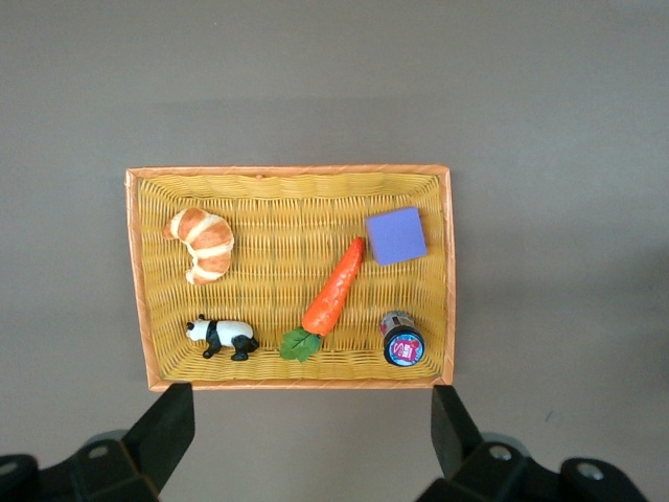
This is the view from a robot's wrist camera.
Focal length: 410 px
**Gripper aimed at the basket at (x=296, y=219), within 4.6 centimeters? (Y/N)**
N

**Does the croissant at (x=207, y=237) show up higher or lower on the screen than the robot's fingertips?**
higher

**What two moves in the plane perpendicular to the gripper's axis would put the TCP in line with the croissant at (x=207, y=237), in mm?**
left by 153 millimeters, up by 54 millimeters

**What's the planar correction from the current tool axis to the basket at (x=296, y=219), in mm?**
left by 47 millimeters, up by 77 millimeters

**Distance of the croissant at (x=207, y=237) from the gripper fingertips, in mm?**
384 millimeters

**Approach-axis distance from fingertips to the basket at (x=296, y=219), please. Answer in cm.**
39.6 centimeters

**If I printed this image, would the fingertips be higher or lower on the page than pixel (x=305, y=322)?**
lower

